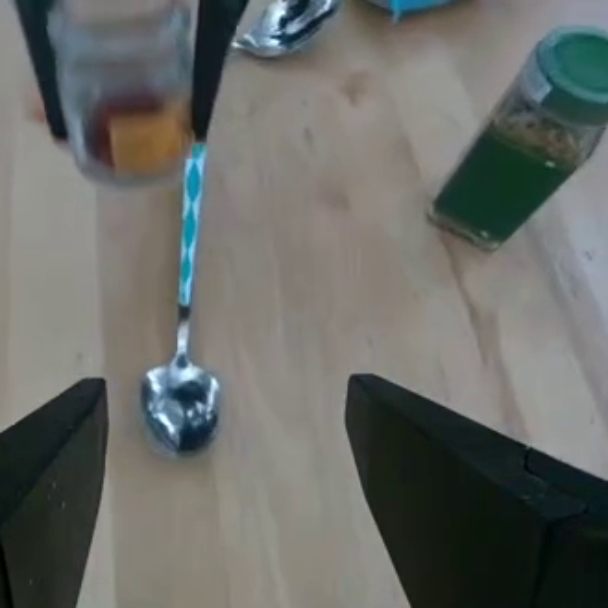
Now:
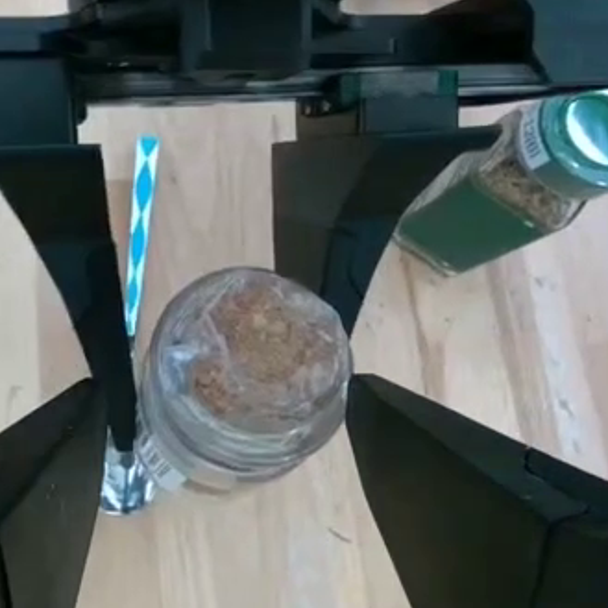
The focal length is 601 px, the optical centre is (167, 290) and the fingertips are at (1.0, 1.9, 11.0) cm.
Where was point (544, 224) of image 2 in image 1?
[564, 161]
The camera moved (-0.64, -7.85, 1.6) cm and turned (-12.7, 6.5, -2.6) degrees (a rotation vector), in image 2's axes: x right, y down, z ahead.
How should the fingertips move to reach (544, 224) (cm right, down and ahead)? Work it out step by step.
Same point in image 1: (564, 161)
Lens distortion: small
Without the rotation = (564, 161) rotated by (12.7, -6.5, 2.6) degrees = (504, 44)
Parallax in y = 44 - 224 = -180 px
Pixels from centre = 44 - 290 = -246 px
Depth = (focal length × move down - pixels from centre × move ahead) / parallax = (601 × (-7.85) - (-246) × 1.6) / (-180) = (-4717.85 - (-393.6)) / (-180) = -4324.25 / (-180) = 24.0 cm
Right of the camera ≈ 15.2 cm
Down from the camera ≈ -2.7 cm
From the fingertips = (right, down, depth) - fingertips = (15.2, -2.7, 24.0) - (1.0, 1.9, 11.0) = (14.2, -4.6, 13.0) cm
Between the fingers? no
